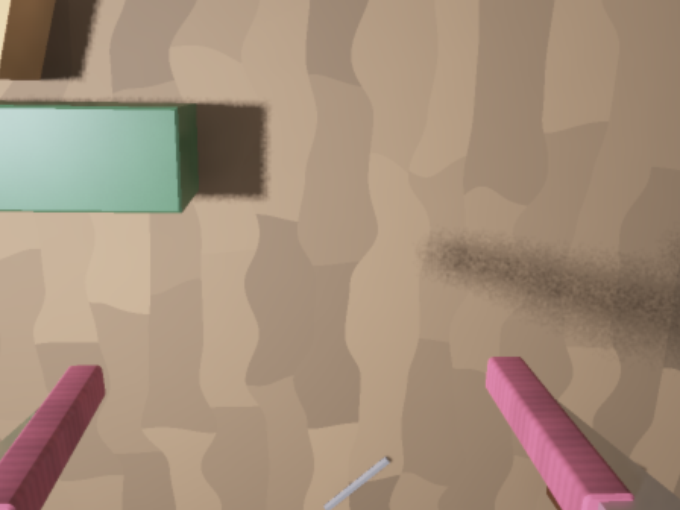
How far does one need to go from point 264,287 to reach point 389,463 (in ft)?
0.430

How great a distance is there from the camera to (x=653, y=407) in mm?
337

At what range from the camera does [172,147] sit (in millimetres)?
210

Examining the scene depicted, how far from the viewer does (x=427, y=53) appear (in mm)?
265

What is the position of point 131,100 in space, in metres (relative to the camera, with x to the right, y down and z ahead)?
(-0.099, -0.073, 0.254)

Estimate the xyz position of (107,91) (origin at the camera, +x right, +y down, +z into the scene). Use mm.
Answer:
(-110, -77, 252)

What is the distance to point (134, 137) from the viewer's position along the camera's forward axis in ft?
0.679

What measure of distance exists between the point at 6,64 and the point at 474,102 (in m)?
0.207

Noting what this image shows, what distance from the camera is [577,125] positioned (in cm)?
28.3

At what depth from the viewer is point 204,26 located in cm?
24.9

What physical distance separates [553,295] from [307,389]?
0.464 feet

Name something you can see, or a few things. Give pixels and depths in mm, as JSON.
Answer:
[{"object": "block", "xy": [58, 155], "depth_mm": 206}]

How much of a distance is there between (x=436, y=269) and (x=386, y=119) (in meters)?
0.082

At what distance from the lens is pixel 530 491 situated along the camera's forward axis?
0.345m

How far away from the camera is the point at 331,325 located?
300 mm
